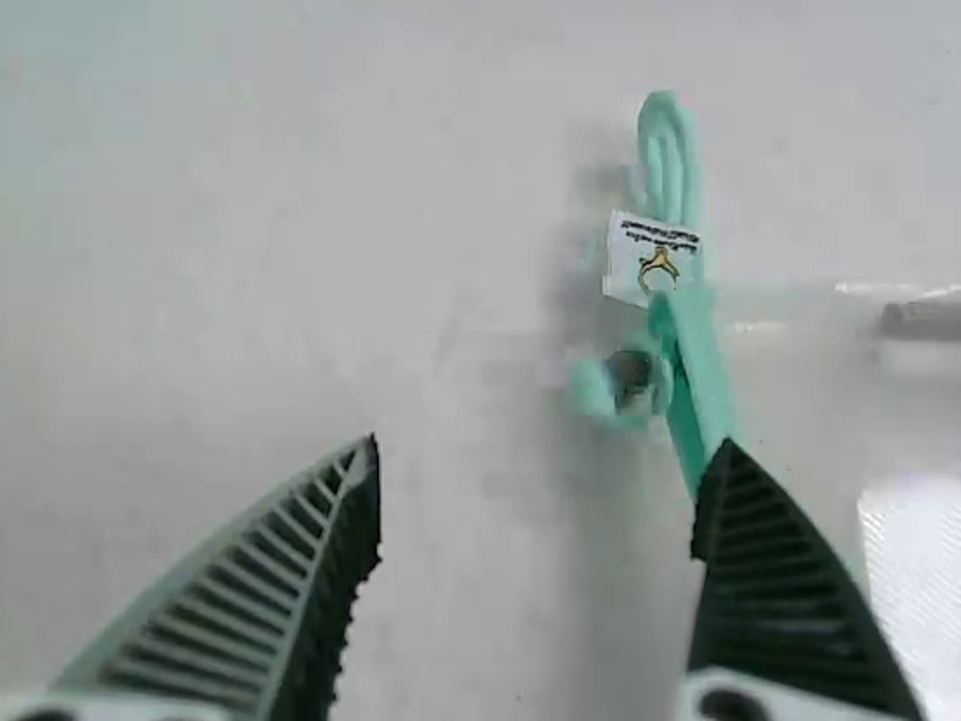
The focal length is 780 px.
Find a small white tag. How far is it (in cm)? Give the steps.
Pixel: (652, 252)
Opposite edges: (609, 257), (701, 266)
Size in the image = sqrt((701 - 609)**2 + (266 - 257)**2) = 92 px
Physical size ~ 2.4 cm
Depth = focal length * physical size / size in the image = 780 * 2.4 / 92 = 20.3 cm
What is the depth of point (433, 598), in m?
0.205
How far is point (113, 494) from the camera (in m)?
0.225
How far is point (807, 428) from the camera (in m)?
0.216
